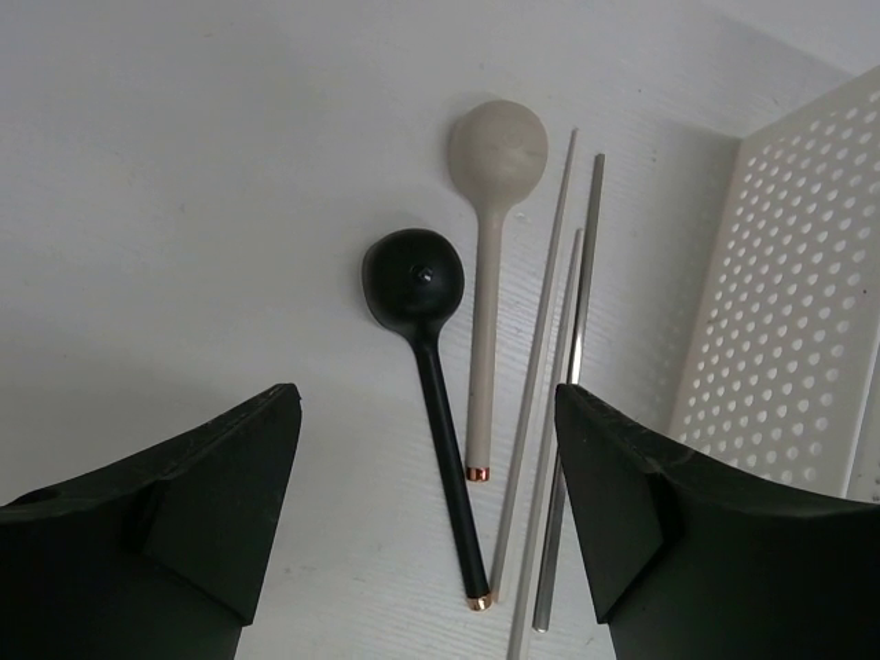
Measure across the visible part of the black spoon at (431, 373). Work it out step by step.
Physical size ~ 17.4 cm
Edges: (403, 230), (479, 609)
Size in the image = sqrt((479 - 403)**2 + (609 - 230)**2) = 387 px
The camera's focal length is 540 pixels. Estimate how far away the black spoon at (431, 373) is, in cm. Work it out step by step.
Depth = focal length * physical size / size in the image = 540 * 17.4 / 387 = 24.3 cm
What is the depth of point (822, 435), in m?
0.186
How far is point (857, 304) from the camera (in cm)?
18.9
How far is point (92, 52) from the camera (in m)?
0.229
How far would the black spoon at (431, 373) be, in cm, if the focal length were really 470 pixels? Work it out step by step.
Depth = focal length * physical size / size in the image = 470 * 17.4 / 387 = 21.1 cm
